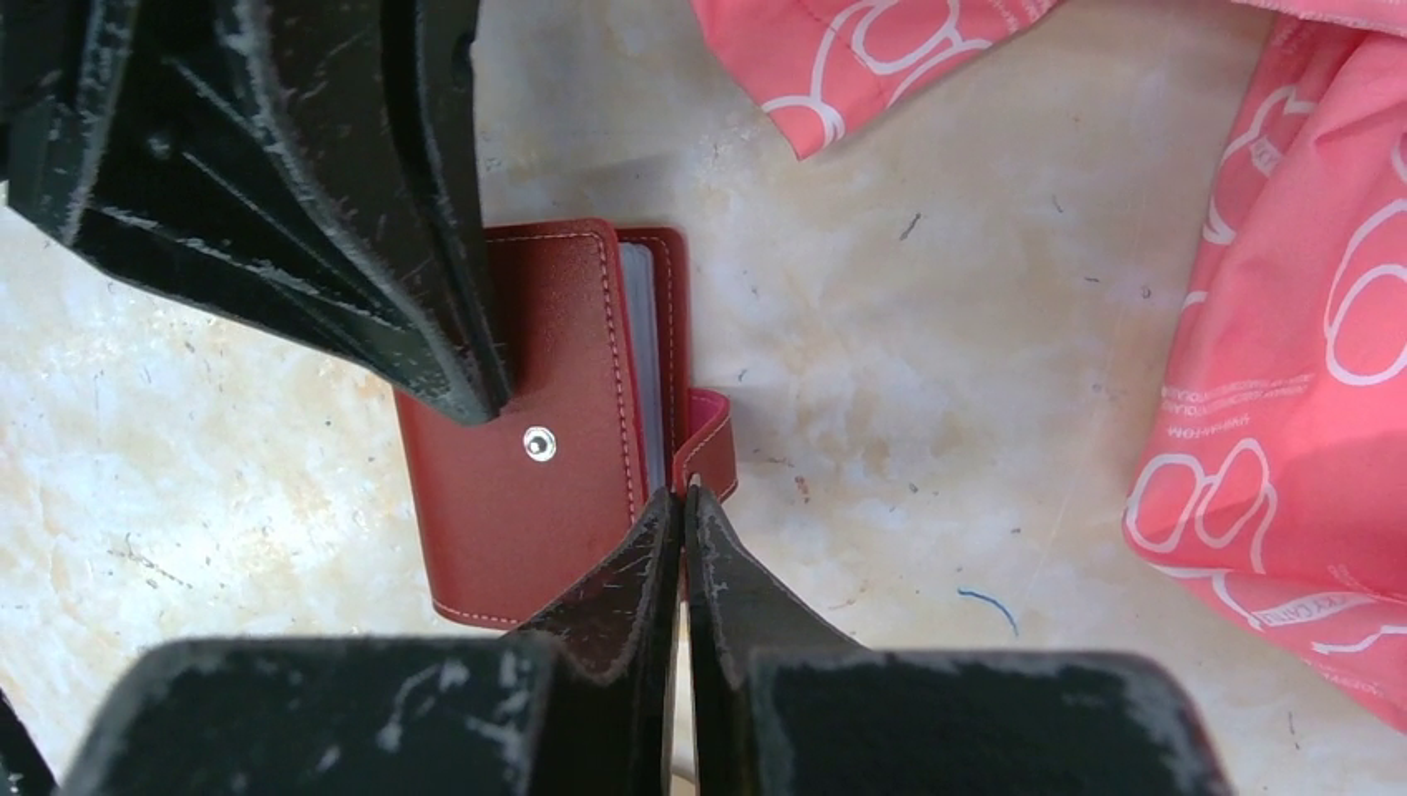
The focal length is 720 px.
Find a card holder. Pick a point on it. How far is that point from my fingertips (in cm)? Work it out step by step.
Where the fingertips would meet: at (684, 502), depth ≈ 14.9 cm
Card holder: at (530, 490), depth ≈ 17.6 cm
Ahead = object depth - fingertip depth = 17.6 - 14.9 = 2.7 cm
Right of the fingertips ≈ -3.9 cm
Down from the fingertips ≈ 0.1 cm
Straight-line distance = √(ahead² + right² + down²) = √(2.7² + (-3.9)² + 0.1²) = 4.7 cm
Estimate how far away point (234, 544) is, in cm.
23.4
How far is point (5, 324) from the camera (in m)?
0.224
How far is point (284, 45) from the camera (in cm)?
7.4
